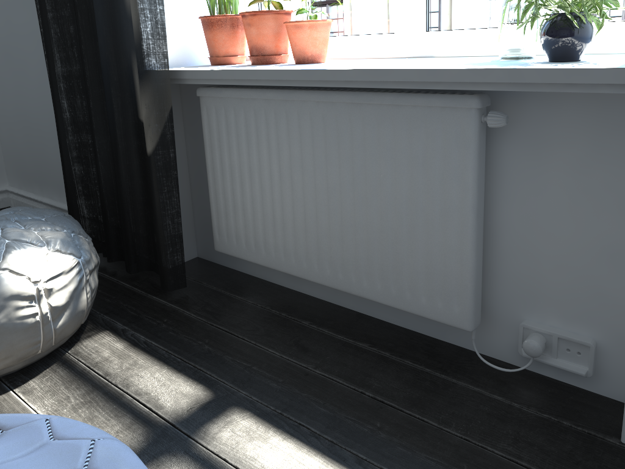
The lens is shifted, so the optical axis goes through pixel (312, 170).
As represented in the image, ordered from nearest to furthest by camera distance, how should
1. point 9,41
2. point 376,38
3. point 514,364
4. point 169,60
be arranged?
point 514,364 → point 376,38 → point 169,60 → point 9,41

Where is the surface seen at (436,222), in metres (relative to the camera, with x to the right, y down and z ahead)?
(0.31, 0.13, 1.35)

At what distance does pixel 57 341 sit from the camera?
4.99ft

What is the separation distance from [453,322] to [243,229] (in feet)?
2.55

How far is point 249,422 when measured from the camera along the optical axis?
1234 mm

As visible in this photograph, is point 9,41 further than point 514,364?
Yes

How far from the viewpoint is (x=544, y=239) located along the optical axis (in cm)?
127

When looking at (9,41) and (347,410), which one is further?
(9,41)

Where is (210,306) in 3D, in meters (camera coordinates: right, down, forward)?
(-0.34, 0.45, 1.79)

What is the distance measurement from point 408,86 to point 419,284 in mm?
525

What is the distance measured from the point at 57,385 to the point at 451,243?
1.08 meters

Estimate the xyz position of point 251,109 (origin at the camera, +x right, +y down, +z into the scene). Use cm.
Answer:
(-19, -19, 168)

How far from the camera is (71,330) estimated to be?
156 cm

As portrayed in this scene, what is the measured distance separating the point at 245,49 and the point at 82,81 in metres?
0.62

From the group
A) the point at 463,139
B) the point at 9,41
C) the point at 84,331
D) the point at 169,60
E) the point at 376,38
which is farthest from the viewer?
the point at 9,41

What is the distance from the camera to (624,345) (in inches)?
47.6

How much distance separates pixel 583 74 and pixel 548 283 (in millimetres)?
535

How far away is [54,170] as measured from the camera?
104 inches

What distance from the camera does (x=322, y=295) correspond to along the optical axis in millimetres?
1792

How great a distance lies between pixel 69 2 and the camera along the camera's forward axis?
1.93 meters

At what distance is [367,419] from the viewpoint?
1.22 meters

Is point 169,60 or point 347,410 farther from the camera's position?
point 169,60

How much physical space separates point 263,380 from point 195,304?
509 mm
